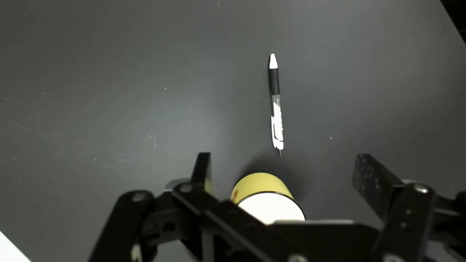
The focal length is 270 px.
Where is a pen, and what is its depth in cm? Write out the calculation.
Pixel: (275, 118)
Edges: (272, 53), (278, 149)
Size in pixels = √((278 − 272)² + (149 − 53)²) = 96 px
Real size ≈ 13.3 cm
Depth = focal length × real size ÷ size in pixels = 270 × 13.3 ÷ 96 = 37.4 cm
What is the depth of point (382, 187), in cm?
13.1
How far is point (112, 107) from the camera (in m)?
0.378
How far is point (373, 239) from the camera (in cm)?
8.7
